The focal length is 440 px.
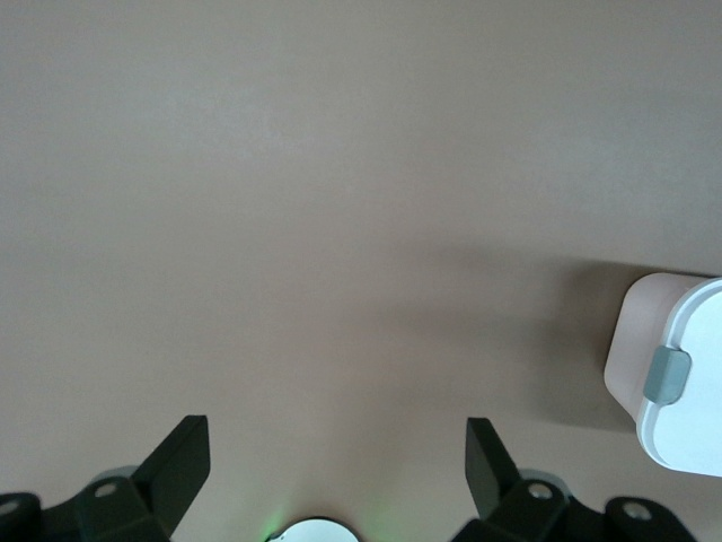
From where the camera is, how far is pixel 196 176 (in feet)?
1.961

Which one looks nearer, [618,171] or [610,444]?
[618,171]

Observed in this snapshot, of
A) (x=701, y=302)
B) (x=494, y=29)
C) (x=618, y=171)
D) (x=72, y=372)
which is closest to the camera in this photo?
(x=701, y=302)

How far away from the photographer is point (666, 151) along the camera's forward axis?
585mm

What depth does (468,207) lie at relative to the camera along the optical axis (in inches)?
23.75

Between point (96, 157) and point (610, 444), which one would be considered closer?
point (96, 157)

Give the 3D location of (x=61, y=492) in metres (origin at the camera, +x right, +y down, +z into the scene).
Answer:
(-0.494, 0.353, 0.707)

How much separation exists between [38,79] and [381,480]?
29.67 inches

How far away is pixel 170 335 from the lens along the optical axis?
64.7cm

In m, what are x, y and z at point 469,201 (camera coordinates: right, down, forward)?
(0.145, -0.102, 0.602)

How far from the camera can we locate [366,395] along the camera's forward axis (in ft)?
2.184

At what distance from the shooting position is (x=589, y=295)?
24.73 inches

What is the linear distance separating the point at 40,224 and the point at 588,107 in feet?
2.529

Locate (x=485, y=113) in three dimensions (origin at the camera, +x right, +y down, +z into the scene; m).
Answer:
(0.160, -0.215, 0.576)

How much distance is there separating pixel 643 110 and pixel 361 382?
54.0 cm

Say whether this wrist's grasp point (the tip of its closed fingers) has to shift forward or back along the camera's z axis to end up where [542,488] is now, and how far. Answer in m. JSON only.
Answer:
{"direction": "back", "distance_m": 0.060}

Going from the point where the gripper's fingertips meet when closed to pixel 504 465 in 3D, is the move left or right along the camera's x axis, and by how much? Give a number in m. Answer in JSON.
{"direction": "right", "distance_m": 0.048}

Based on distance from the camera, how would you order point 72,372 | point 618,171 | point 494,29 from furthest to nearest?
point 72,372 → point 618,171 → point 494,29

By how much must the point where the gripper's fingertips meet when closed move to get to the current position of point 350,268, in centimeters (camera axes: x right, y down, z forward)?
(-1.0, -7.3, 45.9)

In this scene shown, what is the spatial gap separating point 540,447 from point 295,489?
0.397 metres

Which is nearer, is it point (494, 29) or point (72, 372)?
point (494, 29)

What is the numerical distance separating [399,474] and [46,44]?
78.5 cm

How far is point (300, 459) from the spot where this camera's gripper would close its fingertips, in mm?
580

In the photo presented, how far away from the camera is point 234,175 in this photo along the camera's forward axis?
597 mm

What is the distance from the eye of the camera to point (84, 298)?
63.6 centimetres

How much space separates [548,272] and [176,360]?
0.563m

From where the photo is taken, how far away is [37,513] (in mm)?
101
